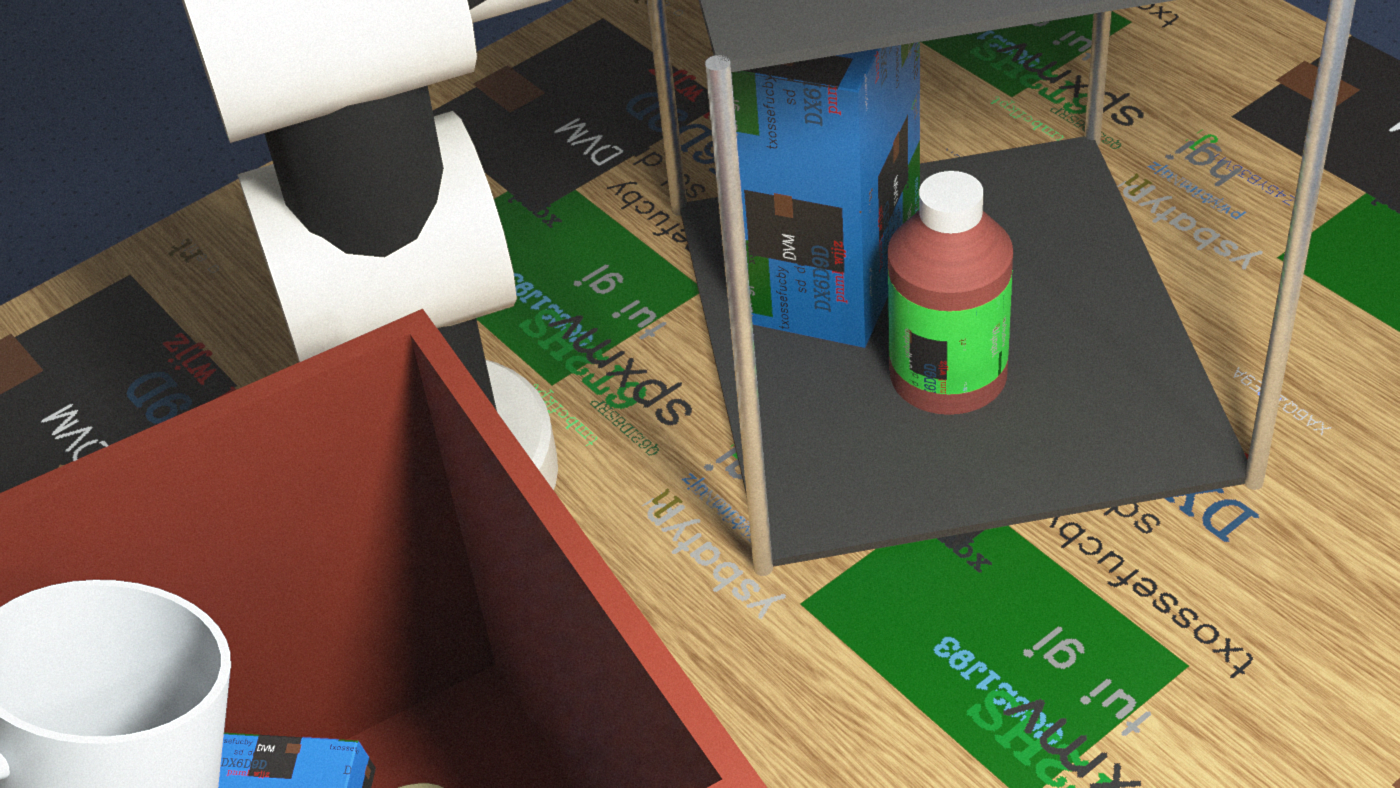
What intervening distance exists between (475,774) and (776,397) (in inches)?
10.24

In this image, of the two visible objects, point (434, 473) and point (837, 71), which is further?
point (837, 71)

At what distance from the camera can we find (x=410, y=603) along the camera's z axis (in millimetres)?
869

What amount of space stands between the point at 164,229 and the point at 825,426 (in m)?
0.425

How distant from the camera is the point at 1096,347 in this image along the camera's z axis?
103.4 centimetres

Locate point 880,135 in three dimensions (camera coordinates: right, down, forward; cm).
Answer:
(8.9, -12.8, 98.2)

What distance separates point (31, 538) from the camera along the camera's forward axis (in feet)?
2.416

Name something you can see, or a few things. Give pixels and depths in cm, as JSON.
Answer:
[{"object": "box", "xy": [827, 185], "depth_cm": 97.3}]

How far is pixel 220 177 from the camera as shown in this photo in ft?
8.286

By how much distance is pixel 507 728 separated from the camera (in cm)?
90.1

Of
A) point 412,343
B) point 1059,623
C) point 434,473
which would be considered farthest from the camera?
point 1059,623

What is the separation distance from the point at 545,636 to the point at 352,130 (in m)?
0.214

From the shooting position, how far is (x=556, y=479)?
1.007 m

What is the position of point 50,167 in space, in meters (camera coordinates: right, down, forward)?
(-0.839, -0.292, 2.568)

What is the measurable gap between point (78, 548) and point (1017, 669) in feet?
1.361

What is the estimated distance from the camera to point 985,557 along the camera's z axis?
95.1 centimetres

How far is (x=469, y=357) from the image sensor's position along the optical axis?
92.8 cm

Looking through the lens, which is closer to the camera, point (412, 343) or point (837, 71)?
point (412, 343)
